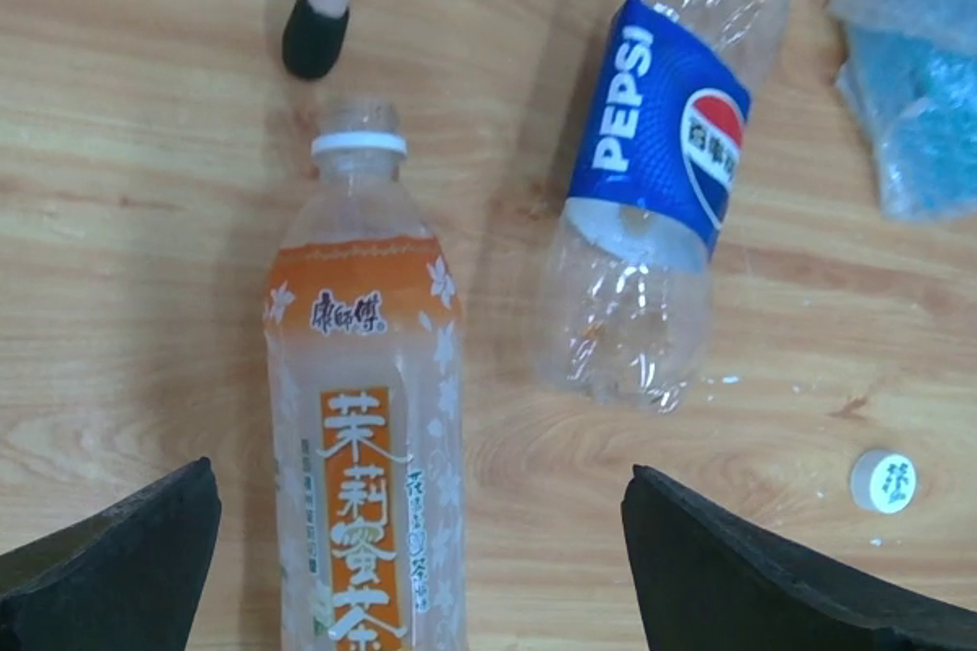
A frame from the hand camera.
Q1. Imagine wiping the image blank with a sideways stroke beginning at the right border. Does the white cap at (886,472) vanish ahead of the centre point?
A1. Yes.

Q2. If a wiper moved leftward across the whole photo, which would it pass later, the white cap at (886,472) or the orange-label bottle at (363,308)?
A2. The orange-label bottle.

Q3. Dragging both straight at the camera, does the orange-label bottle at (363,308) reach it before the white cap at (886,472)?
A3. Yes.

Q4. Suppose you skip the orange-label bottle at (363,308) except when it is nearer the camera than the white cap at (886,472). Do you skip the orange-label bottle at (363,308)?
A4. No.

